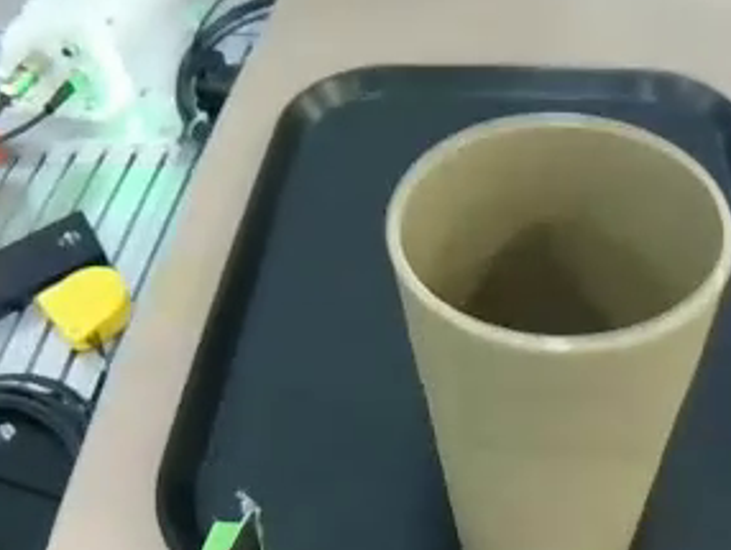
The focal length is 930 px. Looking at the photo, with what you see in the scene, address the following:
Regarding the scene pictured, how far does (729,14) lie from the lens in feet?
1.92

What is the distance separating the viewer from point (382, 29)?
607mm

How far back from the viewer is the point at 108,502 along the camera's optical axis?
14.55 inches

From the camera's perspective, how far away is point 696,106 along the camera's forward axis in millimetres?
506

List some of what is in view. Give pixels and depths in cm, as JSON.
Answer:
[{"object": "tray cup", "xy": [563, 351], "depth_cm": 19.5}]

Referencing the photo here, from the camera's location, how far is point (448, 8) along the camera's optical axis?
0.62 m

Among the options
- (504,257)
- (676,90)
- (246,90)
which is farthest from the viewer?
(246,90)

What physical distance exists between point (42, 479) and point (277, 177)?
0.24 meters

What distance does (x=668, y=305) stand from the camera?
0.848ft

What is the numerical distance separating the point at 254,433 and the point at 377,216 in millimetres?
141

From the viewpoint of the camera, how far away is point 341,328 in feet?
1.39

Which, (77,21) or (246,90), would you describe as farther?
(77,21)

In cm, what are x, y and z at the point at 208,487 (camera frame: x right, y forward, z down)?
(-6.5, 36.8, 8.5)

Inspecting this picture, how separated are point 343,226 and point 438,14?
21.9 cm

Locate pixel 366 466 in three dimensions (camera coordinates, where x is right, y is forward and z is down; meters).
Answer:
(0.000, 0.367, 0.077)

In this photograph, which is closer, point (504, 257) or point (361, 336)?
point (504, 257)

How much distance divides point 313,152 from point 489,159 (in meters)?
0.27

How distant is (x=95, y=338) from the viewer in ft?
2.05
